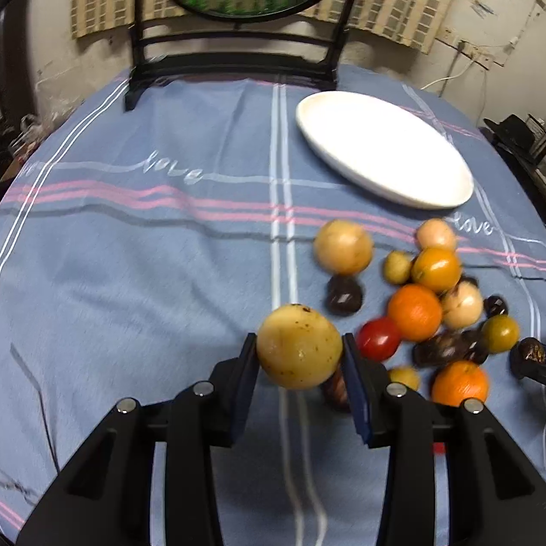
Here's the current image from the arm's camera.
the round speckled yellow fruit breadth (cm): 3.6
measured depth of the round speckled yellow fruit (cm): 9.7
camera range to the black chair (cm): 32.5
